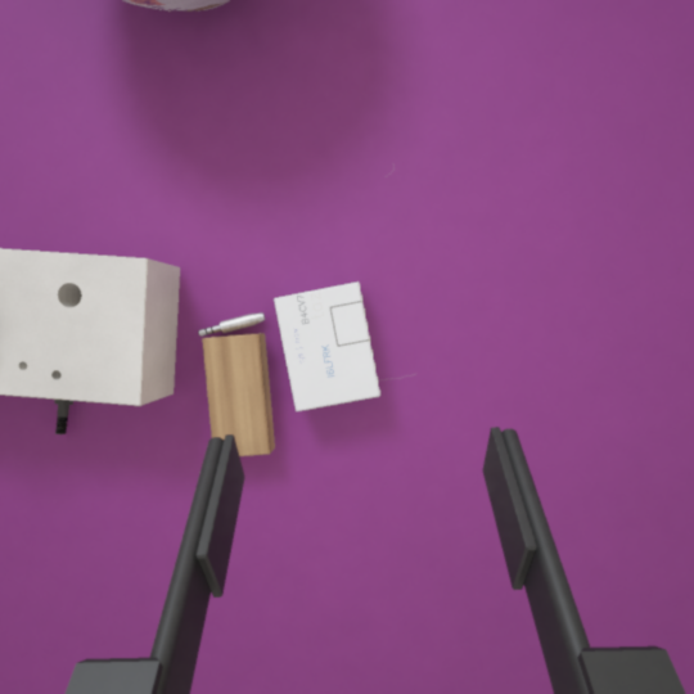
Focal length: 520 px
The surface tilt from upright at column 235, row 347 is 90 deg.
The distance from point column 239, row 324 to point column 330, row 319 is 2 inches.
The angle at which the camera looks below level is 86 deg.
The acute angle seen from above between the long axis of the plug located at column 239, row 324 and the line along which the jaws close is 13 deg.
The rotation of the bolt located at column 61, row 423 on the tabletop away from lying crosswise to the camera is 82 deg.
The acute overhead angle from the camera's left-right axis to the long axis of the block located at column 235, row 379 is 85 deg.
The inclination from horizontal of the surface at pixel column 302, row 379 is 0 deg.
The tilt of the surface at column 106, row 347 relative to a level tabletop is 0 deg.
